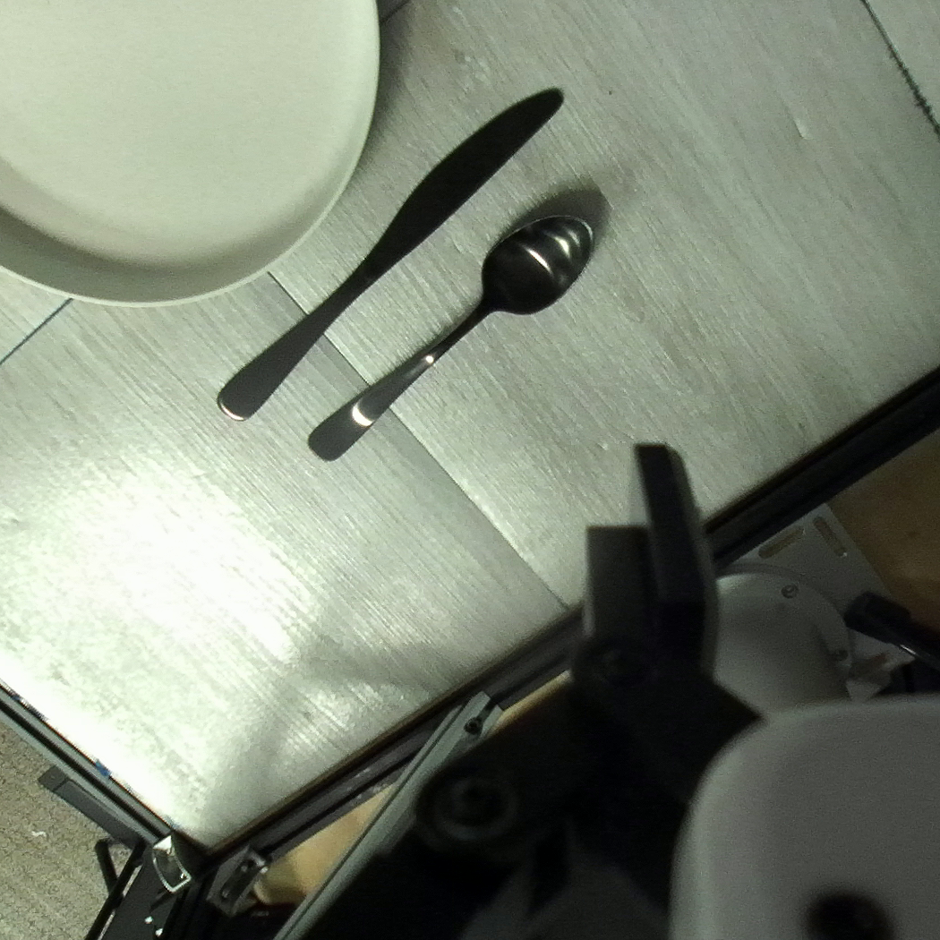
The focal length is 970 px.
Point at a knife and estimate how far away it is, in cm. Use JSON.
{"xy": [491, 146], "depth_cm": 47.3}
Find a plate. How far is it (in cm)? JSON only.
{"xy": [115, 135], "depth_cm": 46.7}
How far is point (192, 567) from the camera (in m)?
0.565
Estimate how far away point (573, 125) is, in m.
0.471
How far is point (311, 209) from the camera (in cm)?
47.1
